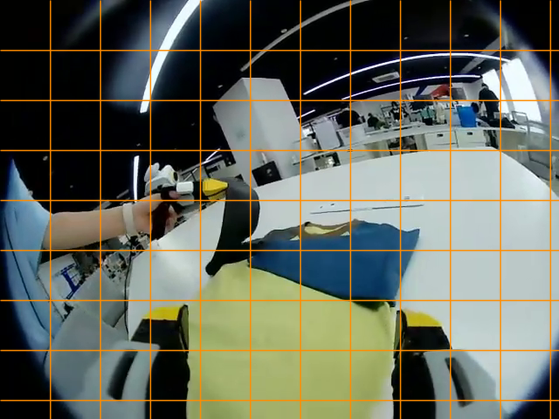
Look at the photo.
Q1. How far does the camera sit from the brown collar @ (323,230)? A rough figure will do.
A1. Approximately 15 inches.

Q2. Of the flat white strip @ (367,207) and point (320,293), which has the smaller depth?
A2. Point (320,293), I think.

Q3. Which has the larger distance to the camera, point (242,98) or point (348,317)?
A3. Looks like point (242,98).

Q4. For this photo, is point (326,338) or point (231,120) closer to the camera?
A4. Point (326,338), I think.

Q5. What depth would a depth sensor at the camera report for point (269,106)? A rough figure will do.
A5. Somewhere near 105 inches.

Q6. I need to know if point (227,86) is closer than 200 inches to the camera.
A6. Yep

